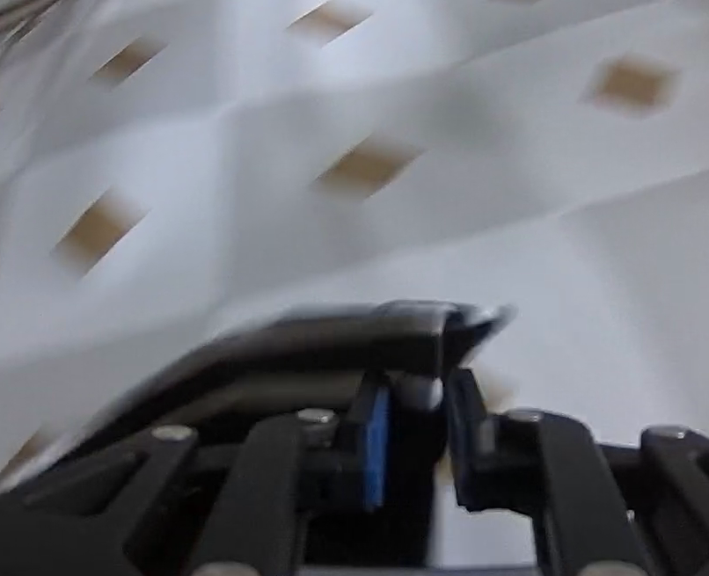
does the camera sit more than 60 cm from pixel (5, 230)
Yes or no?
no
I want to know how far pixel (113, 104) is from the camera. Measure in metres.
0.464 m
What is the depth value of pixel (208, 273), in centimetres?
34.7 cm
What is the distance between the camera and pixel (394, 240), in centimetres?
32.6 cm
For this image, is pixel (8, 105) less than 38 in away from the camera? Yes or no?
yes
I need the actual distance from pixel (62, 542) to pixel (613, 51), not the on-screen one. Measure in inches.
16.8 in
